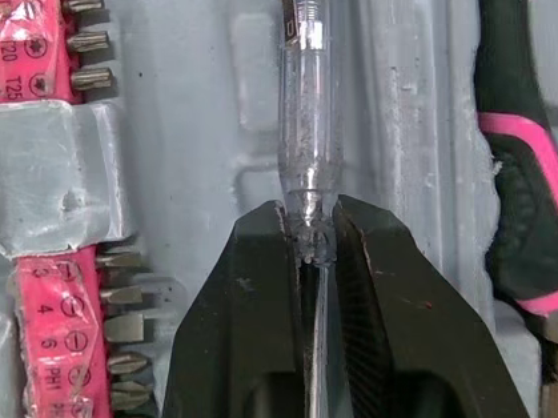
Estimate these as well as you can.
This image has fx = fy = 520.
**Question:** i need the depth for pixel x=3, y=180
Use millimetres. Digits only.
**Answer:** 104

**Question:** Guess how far pixel x=381, y=384 is from the lens. Use millimetres. Digits only.
**Answer:** 64

**Question:** Let me know the depth of pixel x=554, y=360. Use millimetres. Digits only.
**Answer:** 118

**Question:** Give an estimate of the distance between pixel x=376, y=41 and pixel x=456, y=318. Use millimetres. Digits only.
**Answer:** 56

